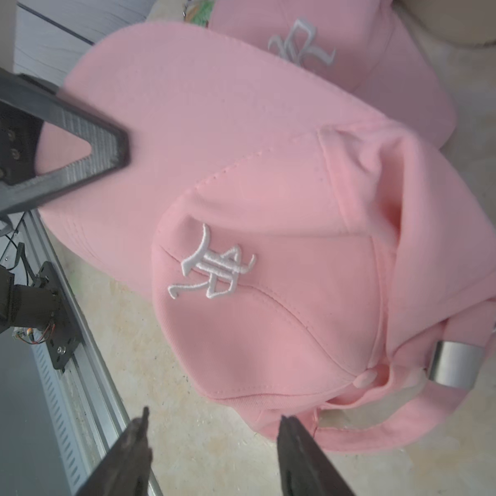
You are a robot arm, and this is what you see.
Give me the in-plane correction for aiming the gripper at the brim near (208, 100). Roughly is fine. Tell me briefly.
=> The move is 4 millimetres to the left and 93 millimetres up.
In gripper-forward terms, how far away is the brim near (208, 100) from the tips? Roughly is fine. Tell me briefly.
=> Something like 73 millimetres.
